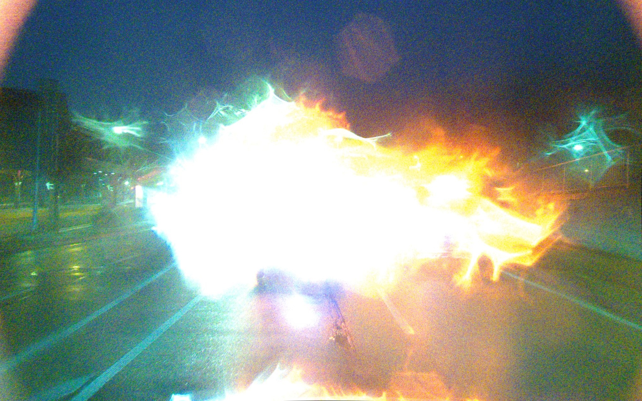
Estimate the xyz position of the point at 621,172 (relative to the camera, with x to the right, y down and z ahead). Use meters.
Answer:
(7.53, -0.59, 13.76)

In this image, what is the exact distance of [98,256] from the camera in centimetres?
1320

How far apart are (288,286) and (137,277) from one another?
9.60 ft

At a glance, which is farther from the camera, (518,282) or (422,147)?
(422,147)

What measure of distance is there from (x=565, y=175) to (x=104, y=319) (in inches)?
619

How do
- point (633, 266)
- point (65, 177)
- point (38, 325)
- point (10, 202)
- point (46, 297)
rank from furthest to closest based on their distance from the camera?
point (10, 202) → point (65, 177) → point (633, 266) → point (46, 297) → point (38, 325)

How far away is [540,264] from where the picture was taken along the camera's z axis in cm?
1094

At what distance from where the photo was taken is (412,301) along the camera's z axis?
791cm

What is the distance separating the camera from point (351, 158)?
5555 centimetres

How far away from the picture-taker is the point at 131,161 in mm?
38147

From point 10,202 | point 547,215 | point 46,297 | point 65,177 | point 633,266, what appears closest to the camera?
point 46,297

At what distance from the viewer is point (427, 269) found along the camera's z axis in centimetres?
1098

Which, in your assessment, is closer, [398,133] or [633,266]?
[633,266]

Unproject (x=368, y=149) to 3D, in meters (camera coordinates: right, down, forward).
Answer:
(4.32, -4.66, 55.61)

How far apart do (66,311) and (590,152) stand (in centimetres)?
1435

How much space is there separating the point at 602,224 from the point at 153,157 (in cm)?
3599

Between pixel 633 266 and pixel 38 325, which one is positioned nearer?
pixel 38 325

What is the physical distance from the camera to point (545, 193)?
2003cm

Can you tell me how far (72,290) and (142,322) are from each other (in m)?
2.89

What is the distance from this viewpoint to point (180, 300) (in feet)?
25.3

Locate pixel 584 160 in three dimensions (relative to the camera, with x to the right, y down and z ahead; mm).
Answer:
(7838, -1053, 16398)

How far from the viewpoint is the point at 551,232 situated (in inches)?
729

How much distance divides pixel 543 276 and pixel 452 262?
170cm
